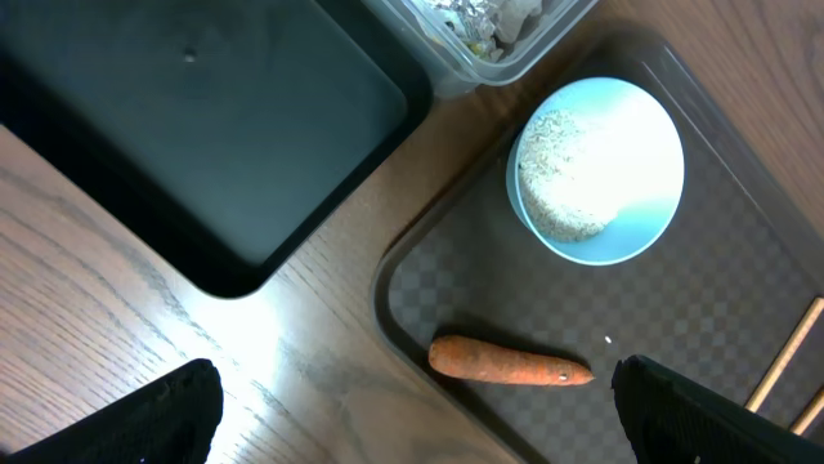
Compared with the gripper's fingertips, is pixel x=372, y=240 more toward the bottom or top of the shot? top
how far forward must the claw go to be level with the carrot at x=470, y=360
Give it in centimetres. 14.4 centimetres
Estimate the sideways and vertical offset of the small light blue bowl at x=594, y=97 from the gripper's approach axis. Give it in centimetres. right 12.1 centimetres and up 3.1 centimetres
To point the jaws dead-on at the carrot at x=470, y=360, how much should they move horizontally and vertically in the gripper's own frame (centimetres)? right 3.8 centimetres and down 12.8 centimetres
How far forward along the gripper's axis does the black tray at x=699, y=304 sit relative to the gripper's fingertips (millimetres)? 210 millimetres
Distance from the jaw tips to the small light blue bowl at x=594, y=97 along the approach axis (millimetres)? 222 millimetres
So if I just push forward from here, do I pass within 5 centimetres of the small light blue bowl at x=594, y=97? no
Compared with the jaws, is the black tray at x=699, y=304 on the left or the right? right
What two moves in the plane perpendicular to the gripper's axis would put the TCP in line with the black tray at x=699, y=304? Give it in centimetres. right 23.4 centimetres and down 13.1 centimetres
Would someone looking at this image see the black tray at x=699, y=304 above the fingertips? yes
